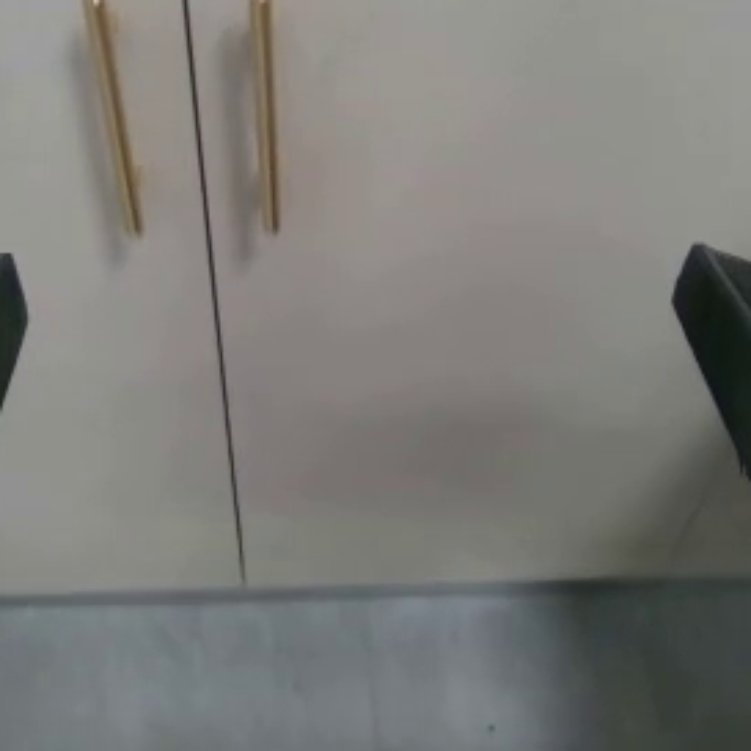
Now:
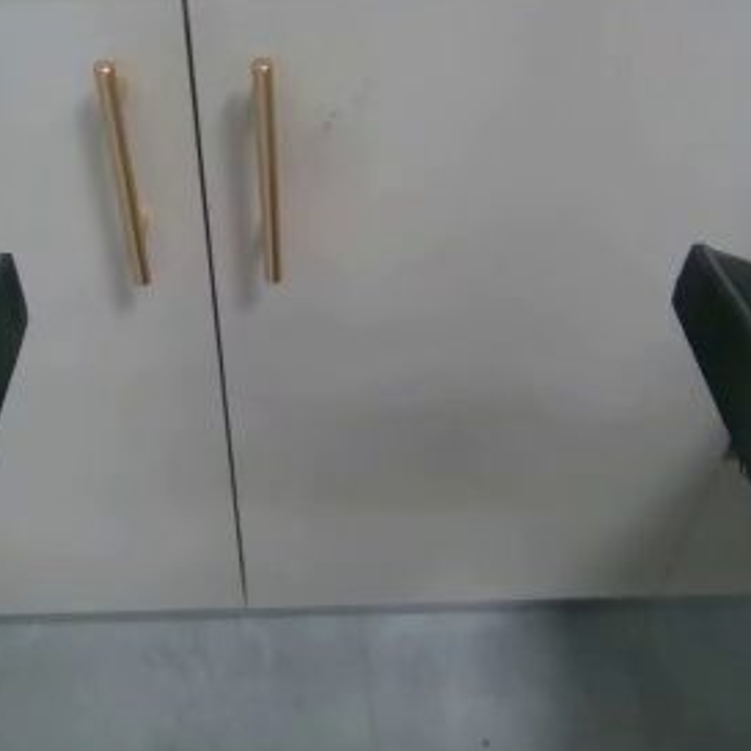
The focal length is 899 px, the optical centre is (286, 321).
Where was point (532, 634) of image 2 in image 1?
[538, 616]
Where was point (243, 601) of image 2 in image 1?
[241, 581]
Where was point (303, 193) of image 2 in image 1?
[304, 138]
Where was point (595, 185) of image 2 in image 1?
[610, 130]
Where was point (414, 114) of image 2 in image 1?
[420, 50]
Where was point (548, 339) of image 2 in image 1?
[559, 299]
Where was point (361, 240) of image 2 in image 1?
[364, 190]
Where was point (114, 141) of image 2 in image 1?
[103, 75]
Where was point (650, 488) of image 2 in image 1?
[662, 461]
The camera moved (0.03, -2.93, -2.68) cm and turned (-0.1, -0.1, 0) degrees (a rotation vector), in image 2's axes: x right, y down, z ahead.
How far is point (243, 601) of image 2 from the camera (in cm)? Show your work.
Match in image 1: (241, 581)
Lens distortion: small
Corrected for the turn = (241, 581) rotated by (0.1, 0.1, 0) degrees = (243, 579)
Parallax in y = 579 − 601 = -22 px
Pixels from centre = 579 − 321 = 258 px
Depth = (focal length × move down − pixels from centre × move ahead) ÷ parallax = (899 × (-2.93) − 258 × (-2.68)) ÷ (-22) = (-2634.07 − (-691.44)) ÷ (-22) = -1942.63 ÷ (-22) = 88.3 cm
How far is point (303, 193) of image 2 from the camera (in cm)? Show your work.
Match in image 1: (304, 138)
Lens distortion: small
Corrected for the turn = (304, 138) rotated by (0.1, 0.1, 0) degrees = (306, 136)
Parallax in y = 136 − 193 = -57 px
Pixels from centre = 136 − 321 = -185 px
Depth = (focal length × move down − pixels from centre × move ahead) ÷ parallax = (899 × (-2.93) − (-185) × (-2.68)) ÷ (-57) = (-2634.07 − 495.8) ÷ (-57) = -3129.87 ÷ (-57) = 54.9 cm
